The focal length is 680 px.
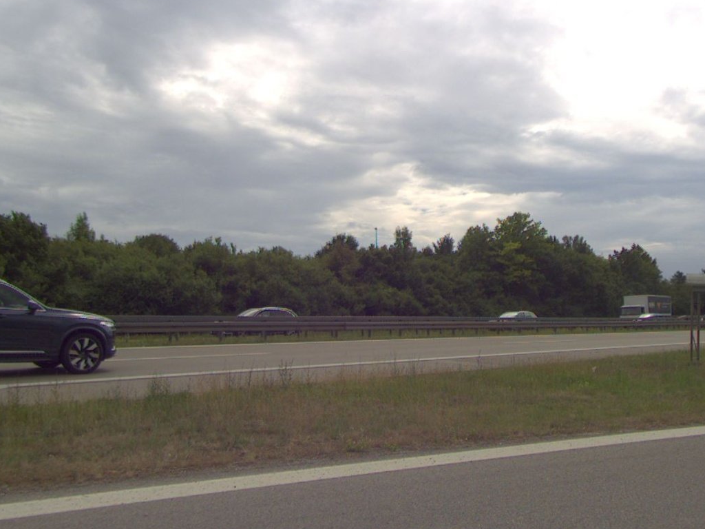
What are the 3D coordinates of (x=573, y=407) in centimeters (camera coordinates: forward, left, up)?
(862, -281, -175)

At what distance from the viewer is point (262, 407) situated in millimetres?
8639

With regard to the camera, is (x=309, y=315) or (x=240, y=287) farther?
(x=240, y=287)

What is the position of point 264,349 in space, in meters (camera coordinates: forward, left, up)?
(18.03, 2.37, -2.19)

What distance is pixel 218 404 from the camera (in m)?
8.57

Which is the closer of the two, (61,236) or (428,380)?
(428,380)

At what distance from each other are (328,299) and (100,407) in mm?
46736

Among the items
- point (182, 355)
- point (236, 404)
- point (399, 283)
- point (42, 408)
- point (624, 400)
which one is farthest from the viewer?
point (399, 283)

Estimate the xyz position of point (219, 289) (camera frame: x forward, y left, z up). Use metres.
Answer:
(50.72, 10.02, -1.80)

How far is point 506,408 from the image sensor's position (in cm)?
851

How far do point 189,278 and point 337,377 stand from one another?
35631 millimetres

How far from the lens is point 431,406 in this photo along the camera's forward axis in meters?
8.91

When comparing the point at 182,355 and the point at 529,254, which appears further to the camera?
the point at 529,254

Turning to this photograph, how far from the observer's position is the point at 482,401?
32.5 feet

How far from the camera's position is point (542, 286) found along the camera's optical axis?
76.0 metres

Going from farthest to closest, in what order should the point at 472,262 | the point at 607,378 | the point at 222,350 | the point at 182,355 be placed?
the point at 472,262 > the point at 222,350 > the point at 182,355 > the point at 607,378

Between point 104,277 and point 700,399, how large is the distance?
119 feet

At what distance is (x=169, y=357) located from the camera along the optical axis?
15.0 metres

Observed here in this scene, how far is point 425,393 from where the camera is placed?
1018cm

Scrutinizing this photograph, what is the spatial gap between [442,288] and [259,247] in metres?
18.2

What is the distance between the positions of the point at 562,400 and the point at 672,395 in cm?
211

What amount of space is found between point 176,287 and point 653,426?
3896cm

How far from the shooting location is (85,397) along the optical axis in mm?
8258
